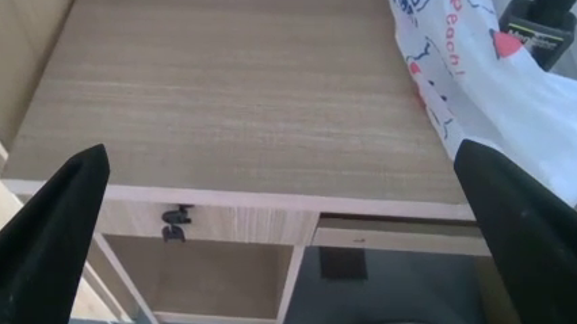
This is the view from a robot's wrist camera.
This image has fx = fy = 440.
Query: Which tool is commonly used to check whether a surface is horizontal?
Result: A spirit level.
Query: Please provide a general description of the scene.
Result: The photo looks down on a piece of furniture with a wood-grain top, a drawer front and an open compartment beneath it. A printed plastic bag and a dark object are at the upper right. Two dark gripper fingers are visible at the left and right edges.
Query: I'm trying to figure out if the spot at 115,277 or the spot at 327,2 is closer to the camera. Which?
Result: Weighing the spot at 115,277 against the spot at 327,2 for camera distance, the nearer is the spot at 327,2.
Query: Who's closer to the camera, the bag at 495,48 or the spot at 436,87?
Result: Between the bag at 495,48 and the spot at 436,87, the one that comes first in depth is the bag at 495,48.
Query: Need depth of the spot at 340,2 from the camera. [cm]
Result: From the lens, the spot at 340,2 is about 57.5cm away.
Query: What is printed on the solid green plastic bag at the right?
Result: The bag is white, not green; it has red and blue printing.
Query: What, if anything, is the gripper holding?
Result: The gripper is not holding anything.
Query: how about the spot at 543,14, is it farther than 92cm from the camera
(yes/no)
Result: No
